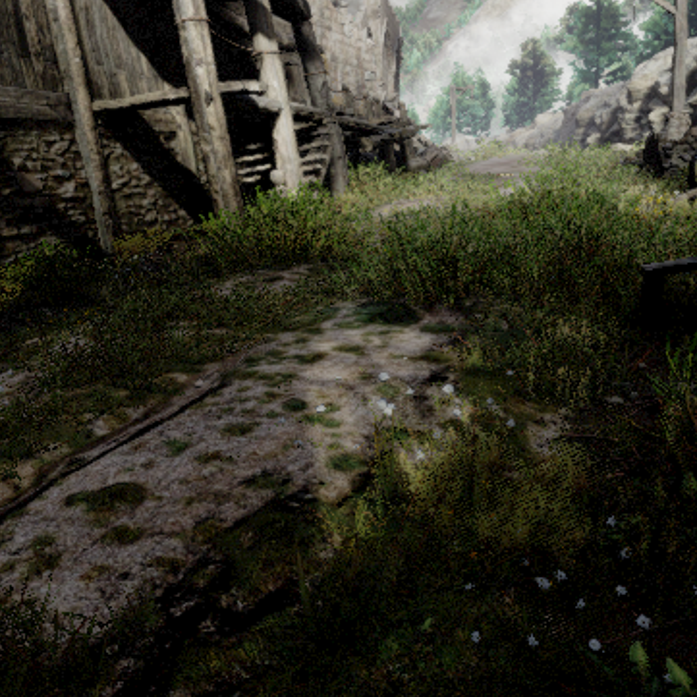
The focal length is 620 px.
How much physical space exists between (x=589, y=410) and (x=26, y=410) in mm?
3038

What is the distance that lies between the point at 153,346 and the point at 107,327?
26.5 inches

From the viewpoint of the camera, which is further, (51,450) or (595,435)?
(51,450)

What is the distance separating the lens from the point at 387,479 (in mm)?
2292

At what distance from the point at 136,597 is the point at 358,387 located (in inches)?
64.3

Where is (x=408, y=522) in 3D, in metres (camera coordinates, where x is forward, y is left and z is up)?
(2.24, -0.21, -0.60)

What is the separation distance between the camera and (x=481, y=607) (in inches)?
74.1

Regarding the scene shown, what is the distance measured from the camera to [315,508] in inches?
90.9

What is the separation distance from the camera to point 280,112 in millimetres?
10357

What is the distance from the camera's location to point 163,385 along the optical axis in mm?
3722

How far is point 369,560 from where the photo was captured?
206 centimetres

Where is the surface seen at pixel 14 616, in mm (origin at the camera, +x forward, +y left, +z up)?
(1783, 935, -742)

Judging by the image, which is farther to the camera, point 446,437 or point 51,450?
point 51,450

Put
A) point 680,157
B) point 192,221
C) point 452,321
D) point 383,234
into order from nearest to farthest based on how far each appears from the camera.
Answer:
point 452,321 → point 383,234 → point 192,221 → point 680,157

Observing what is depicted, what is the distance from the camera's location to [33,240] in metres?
8.07

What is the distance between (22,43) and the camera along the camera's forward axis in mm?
8098

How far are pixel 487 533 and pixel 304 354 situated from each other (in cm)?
214

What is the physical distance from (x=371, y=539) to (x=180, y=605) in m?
0.63

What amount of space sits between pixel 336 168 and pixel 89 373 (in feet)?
32.2

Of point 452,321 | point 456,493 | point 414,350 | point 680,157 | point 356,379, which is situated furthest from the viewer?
point 680,157

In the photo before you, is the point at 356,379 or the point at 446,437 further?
the point at 356,379

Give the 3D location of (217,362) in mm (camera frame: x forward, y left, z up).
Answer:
(4010, 853, -75)

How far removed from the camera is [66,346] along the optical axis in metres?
4.56
